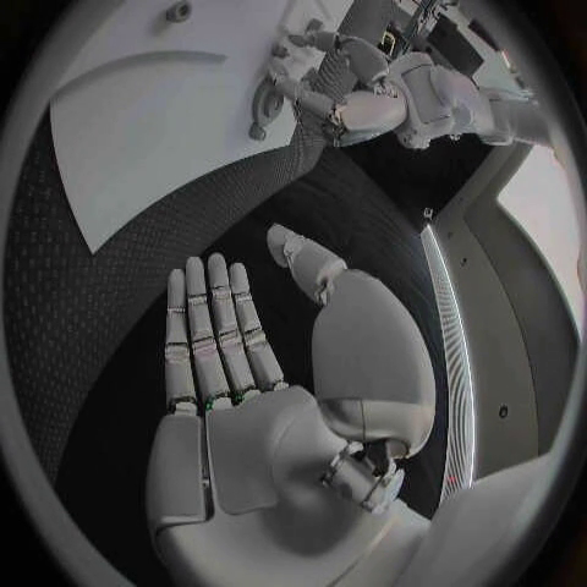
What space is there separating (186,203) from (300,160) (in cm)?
42.3

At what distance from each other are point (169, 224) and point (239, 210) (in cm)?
17.4

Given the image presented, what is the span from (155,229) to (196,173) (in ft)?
0.235

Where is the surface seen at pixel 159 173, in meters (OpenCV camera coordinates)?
(-0.125, -0.091, 0.111)

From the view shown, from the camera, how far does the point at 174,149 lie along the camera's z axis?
0.111 metres

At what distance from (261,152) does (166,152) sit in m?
0.192

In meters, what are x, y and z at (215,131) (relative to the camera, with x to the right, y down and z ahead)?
(-0.084, -0.145, 0.141)

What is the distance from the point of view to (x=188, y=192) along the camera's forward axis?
0.554 ft

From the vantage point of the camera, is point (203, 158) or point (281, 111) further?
point (281, 111)

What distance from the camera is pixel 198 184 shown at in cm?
17.6

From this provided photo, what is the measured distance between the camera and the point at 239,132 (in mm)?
174

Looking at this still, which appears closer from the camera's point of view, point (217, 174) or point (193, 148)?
point (193, 148)

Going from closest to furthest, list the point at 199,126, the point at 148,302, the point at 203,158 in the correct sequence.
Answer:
the point at 199,126
the point at 203,158
the point at 148,302

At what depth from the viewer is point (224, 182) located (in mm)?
223

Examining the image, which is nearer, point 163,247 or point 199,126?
point 199,126

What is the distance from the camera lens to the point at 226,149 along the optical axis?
6.97 inches

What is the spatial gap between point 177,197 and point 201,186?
0.124ft

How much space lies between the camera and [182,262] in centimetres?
23.3

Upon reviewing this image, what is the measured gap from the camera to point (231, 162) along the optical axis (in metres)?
0.202

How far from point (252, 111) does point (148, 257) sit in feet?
0.662

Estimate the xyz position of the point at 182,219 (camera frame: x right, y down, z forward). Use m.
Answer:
(-0.145, -0.078, 0.186)

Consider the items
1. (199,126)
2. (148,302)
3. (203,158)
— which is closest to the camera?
(199,126)

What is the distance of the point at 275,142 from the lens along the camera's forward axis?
10.71 inches
